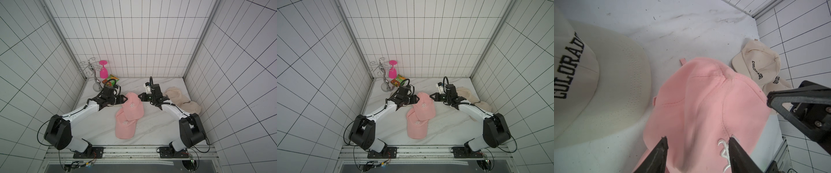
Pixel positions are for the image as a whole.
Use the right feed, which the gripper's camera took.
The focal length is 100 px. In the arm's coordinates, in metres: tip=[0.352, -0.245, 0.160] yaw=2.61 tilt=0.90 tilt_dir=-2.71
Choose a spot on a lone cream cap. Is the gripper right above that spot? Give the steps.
Lone cream cap: pixel (606, 75)
Spot straight below the gripper: (658, 125)
Error right in the image ≈ -0.092 m
Error up in the image ≈ 0.081 m
Image right, in the arm's axes = (cos(yaw), sin(yaw)) = (cos(2.61), sin(2.61)) = (-0.862, 0.507)
Image up, in the arm's axes = (-sin(yaw), cos(yaw)) = (-0.507, -0.862)
Move = error right * image right + error up * image up = -0.092 * (-0.862, 0.507) + 0.081 * (-0.507, -0.862) = (0.038, -0.116) m
New position = tip + move = (0.352, -0.245) + (0.038, -0.116) = (0.390, -0.361) m
Distance to move = sqrt(0.038^2 + (-0.116)^2) = 0.122 m
Lined up (within 0.02 m)? 0.122 >= 0.02, so no
